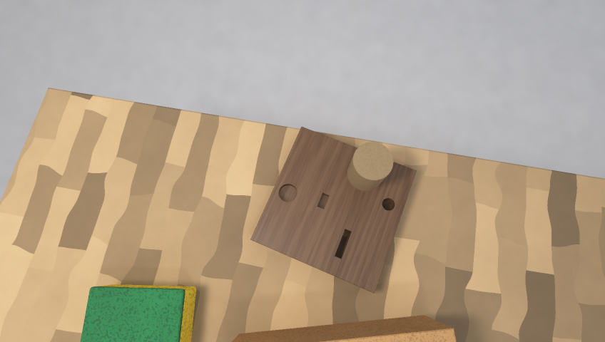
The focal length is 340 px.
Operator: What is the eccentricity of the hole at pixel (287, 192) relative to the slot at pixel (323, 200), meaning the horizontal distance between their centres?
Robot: about 3.8 centimetres
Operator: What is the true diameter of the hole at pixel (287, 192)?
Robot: about 2.0 centimetres
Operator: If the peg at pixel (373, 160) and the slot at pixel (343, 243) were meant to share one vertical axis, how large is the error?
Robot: about 7.8 centimetres
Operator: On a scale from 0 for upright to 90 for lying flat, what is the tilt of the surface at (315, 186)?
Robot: about 90 deg
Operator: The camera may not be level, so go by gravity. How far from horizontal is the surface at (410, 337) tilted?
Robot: about 2 deg
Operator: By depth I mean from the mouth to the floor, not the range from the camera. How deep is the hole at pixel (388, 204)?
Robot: about 1.7 centimetres
